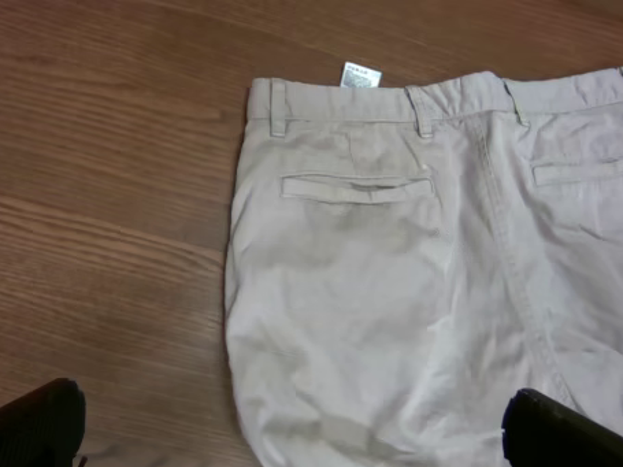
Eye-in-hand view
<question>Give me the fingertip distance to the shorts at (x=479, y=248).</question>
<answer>14.7 inches</answer>
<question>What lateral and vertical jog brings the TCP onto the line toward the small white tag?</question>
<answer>2.3 inches right / 1.3 inches up</answer>
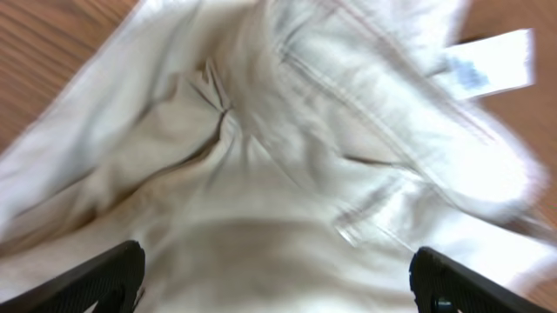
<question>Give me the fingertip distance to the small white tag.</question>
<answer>7.1 inches</answer>
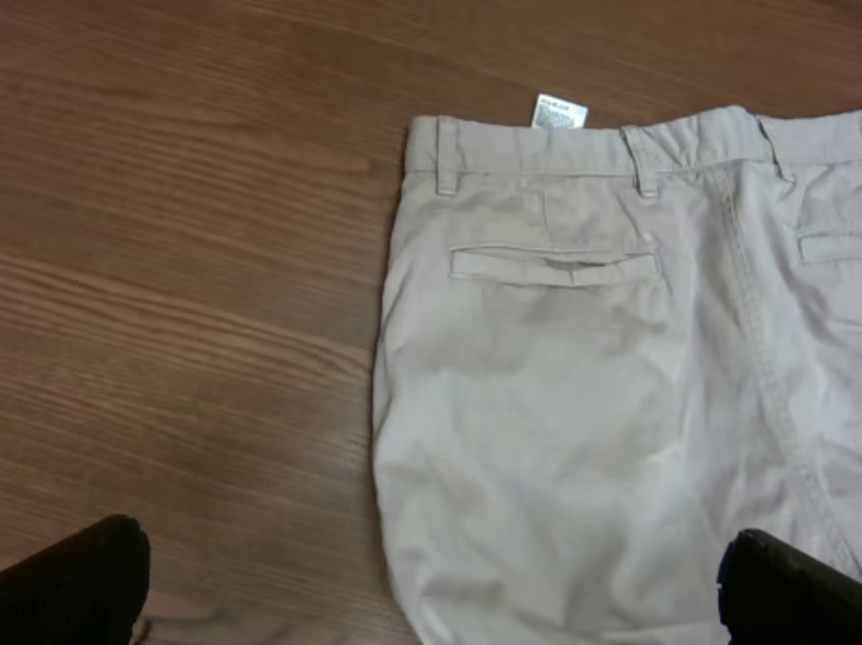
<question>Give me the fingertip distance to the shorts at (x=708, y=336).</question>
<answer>14.7 inches</answer>
